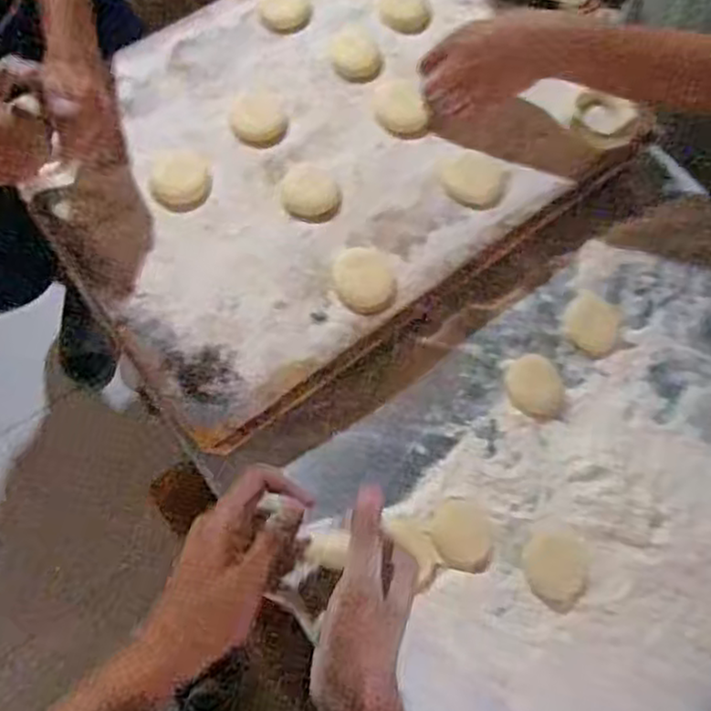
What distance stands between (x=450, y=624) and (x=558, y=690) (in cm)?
10.4

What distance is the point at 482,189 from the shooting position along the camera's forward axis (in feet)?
2.452

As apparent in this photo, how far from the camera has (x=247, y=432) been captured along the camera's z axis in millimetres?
668

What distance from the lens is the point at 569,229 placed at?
78.9 centimetres

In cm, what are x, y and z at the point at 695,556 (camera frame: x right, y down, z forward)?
(30.8, 17.9, 67.4)

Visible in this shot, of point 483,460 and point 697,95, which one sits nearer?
point 483,460

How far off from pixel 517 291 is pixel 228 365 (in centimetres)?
32.5

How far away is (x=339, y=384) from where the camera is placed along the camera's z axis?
700 millimetres

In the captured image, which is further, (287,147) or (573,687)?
(287,147)

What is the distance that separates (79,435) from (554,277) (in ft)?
3.901

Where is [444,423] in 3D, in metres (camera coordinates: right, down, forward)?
(0.089, 0.065, 0.730)

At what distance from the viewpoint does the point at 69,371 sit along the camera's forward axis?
1.625 metres

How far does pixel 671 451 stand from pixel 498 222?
0.930 feet

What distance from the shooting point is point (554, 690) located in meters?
0.651

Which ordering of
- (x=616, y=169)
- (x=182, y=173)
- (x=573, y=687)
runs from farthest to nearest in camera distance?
(x=616, y=169)
(x=182, y=173)
(x=573, y=687)

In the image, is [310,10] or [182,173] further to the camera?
[310,10]

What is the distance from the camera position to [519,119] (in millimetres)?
768

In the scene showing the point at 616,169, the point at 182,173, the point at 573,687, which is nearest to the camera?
the point at 573,687

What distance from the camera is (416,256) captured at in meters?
0.715

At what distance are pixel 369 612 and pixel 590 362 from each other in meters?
0.402

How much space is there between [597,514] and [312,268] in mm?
357

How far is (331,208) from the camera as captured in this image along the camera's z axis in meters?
0.737

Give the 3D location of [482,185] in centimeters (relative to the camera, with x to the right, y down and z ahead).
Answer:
(13.4, -18.2, 74.8)
